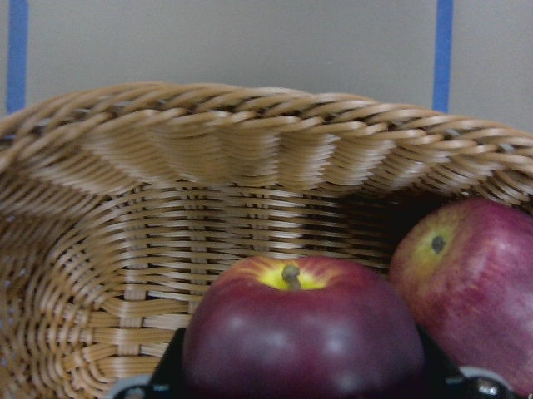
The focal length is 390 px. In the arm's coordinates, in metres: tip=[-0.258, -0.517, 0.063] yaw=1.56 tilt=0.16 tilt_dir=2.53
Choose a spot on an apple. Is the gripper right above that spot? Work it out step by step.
Apple: pixel (310, 327)
Where the gripper would land: (296, 338)
Gap right in the picture ≈ 0.000 m
Gap up in the picture ≈ 0.014 m
Picture right, in the arm's axes = (cos(yaw), sin(yaw)) = (cos(1.56), sin(1.56)) = (0.011, 1.000)
Picture up, in the arm's axes = (-sin(yaw), cos(yaw)) = (-1.000, 0.011)
Move = gap right * picture right + gap up * picture up = 0.000 * (0.011, 1.000) + 0.014 * (-1.000, 0.011) = (-0.014, 0.000) m
Target = tip + move = (-0.258, -0.517) + (-0.014, 0.000) = (-0.272, -0.517) m
Length of the move = sqrt((-0.014)^2 + 0.000^2) = 0.014 m
Lined up (within 0.02 m)? 0.014 < 0.02, so yes
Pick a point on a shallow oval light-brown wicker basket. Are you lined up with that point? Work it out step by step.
Shallow oval light-brown wicker basket: pixel (139, 187)
Where the gripper would land: (296, 338)
Gap right in the picture ≈ -0.072 m
Gap up in the picture ≈ 0.066 m
Picture right, in the arm's axes = (cos(yaw), sin(yaw)) = (cos(1.56), sin(1.56)) = (0.011, 1.000)
Picture up, in the arm's axes = (-sin(yaw), cos(yaw)) = (-1.000, 0.011)
Move = gap right * picture right + gap up * picture up = -0.072 * (0.011, 1.000) + 0.066 * (-1.000, 0.011) = (-0.067, -0.071) m
Target = tip + move = (-0.258, -0.517) + (-0.067, -0.071) = (-0.325, -0.588) m
Length of the move = sqrt((-0.067)^2 + (-0.071)^2) = 0.098 m
Lined up (within 0.02 m)? 0.098 >= 0.02, so no
